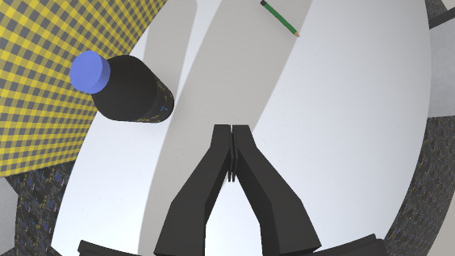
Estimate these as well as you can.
How far does the hand have to reach forward to get level with the bottle? Report lengths in cm.
4.7

Which direction and how far sideways to align the fingertips with the bottle? Report lengths in cm. Count right as positive.
-8.6

How big is the sideways gap from the hand to the pencil, and which way? Report lengths in cm. Use signs: + is right.
11.8

Give me the fingertip distance to the point at (162, 26). Report lengths in cm.
30.4

The point at (292, 125) sideways from the fingers: how far? Report lengths in cm. Count right as positive.
13.4

Tool tip moves 40 cm along its heading. Still short of the pencil afterwards?
no

